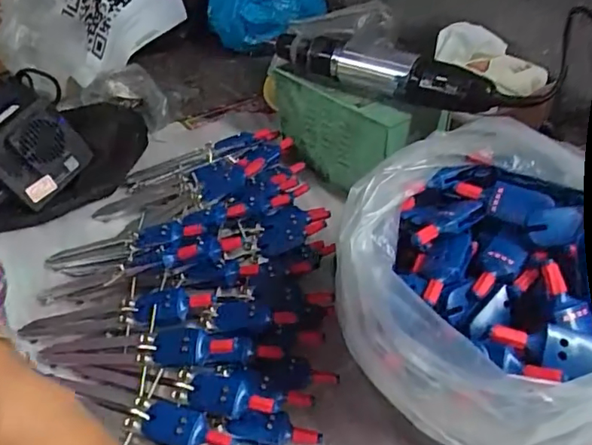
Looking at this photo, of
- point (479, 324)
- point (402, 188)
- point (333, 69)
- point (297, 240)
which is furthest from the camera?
point (333, 69)

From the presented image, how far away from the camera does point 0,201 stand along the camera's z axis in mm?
473

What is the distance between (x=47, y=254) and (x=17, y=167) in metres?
0.080

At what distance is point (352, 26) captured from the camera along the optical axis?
2.019 ft

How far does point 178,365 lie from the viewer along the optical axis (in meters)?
0.345

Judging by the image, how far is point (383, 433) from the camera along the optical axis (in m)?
0.332

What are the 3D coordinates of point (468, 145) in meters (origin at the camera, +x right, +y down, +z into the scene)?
(0.111, -0.049, 0.343)

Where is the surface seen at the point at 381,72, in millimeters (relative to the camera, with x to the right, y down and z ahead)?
(75, -131, 469)

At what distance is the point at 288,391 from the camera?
343 millimetres

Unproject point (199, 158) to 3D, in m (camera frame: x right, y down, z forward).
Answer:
(-0.096, -0.064, 0.536)

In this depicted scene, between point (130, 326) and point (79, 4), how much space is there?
58.7cm

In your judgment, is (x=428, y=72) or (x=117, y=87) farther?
(x=117, y=87)

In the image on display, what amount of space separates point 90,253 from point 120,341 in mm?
113

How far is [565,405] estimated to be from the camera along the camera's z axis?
0.227m

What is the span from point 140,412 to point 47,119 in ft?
0.905

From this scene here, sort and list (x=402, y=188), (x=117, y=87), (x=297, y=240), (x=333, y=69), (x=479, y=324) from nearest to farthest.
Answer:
1. (x=479, y=324)
2. (x=402, y=188)
3. (x=297, y=240)
4. (x=333, y=69)
5. (x=117, y=87)

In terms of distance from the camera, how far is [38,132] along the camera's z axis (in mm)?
464

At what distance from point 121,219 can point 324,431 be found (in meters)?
0.284

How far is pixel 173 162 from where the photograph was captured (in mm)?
542

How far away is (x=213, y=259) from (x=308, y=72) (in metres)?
0.221

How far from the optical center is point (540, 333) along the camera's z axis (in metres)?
0.250

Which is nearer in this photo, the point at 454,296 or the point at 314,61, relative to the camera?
the point at 454,296

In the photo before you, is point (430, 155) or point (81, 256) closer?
point (430, 155)
